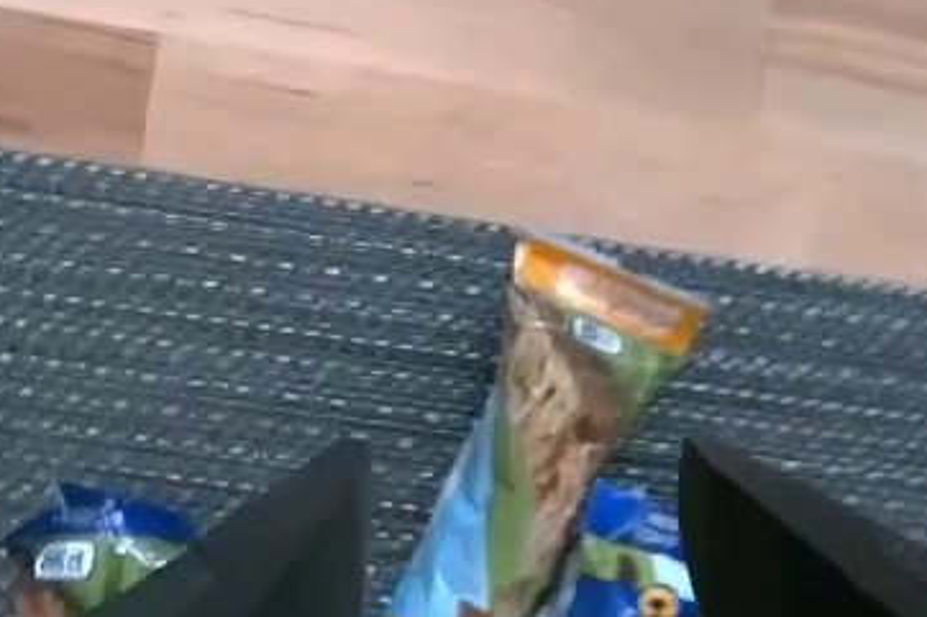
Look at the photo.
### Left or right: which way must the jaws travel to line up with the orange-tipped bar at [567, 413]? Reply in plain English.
Right for the orange-tipped bar at [567, 413].

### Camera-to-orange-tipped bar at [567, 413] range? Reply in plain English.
The depth is 18.2 cm.

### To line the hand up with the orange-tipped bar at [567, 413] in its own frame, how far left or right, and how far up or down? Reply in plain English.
Move the gripper 1.6 cm to the right and 2.6 cm down.

